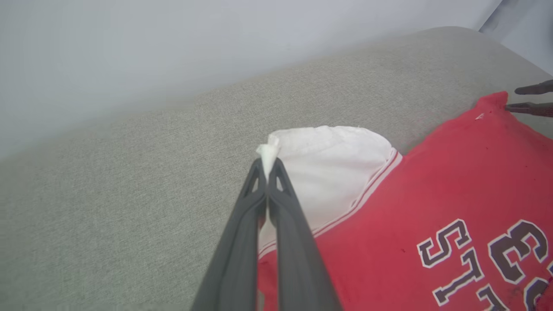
From the viewpoint of this shot, is pixel column 456, row 165 under 13cm away? True or false?
=> False.
What distance is there between pixel column 375, row 73 and pixel column 186, row 115, in centimetres? Round it.
=> 32
Of pixel column 215, row 181 and pixel column 186, row 115, which lies nearer to the camera?
=> pixel column 215, row 181
What's the distance from my viewpoint to pixel column 130, row 249, in centimetres? Round it.
=> 20
